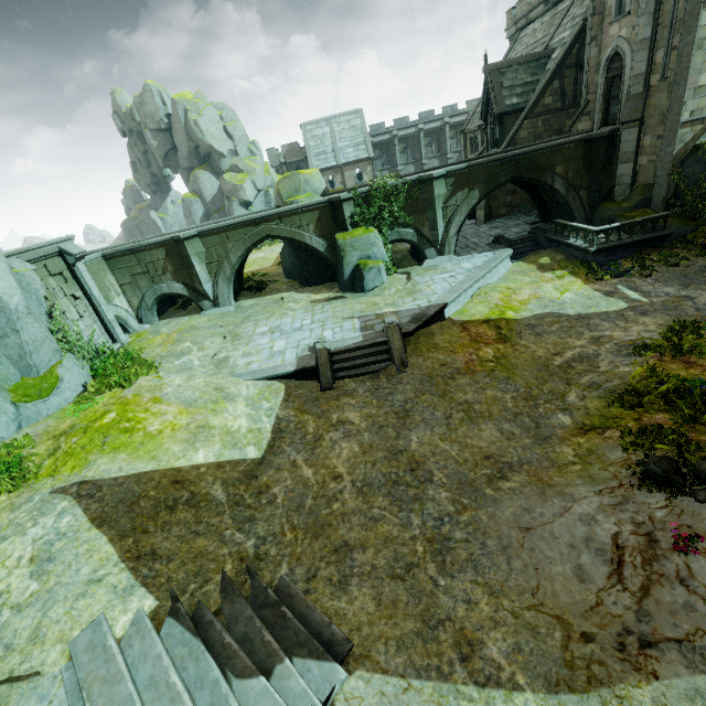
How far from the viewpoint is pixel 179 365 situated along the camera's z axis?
15.4 meters

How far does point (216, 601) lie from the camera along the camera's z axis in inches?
279

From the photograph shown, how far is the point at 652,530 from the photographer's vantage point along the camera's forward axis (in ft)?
20.9

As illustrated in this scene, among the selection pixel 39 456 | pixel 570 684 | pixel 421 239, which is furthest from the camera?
pixel 421 239

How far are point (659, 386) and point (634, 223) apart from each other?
12.1 meters

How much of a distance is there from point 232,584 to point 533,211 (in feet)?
102

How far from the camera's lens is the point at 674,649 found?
4852 mm

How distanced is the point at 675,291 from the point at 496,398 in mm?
10625

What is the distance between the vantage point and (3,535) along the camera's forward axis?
8.20m

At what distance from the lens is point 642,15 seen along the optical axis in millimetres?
16953

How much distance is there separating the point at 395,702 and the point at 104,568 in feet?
20.5

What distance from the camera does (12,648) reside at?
6.45 meters

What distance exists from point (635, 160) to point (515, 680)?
2438cm

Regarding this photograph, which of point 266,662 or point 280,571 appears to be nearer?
point 266,662

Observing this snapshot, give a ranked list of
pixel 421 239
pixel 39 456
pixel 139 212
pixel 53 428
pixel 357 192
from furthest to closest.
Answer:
pixel 139 212 → pixel 421 239 → pixel 357 192 → pixel 53 428 → pixel 39 456

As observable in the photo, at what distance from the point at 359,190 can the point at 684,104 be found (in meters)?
15.8

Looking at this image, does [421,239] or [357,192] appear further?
[421,239]

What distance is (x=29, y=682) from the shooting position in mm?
6012

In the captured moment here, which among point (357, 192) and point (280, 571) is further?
point (357, 192)

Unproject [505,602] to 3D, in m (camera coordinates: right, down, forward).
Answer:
(2.77, 4.53, 6.41)

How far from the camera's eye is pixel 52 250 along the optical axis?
1675 centimetres

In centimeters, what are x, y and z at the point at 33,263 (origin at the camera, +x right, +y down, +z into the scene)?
(-1434, -404, 1585)

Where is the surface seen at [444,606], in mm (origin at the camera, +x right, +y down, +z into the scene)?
(1711, 4760, 6637)
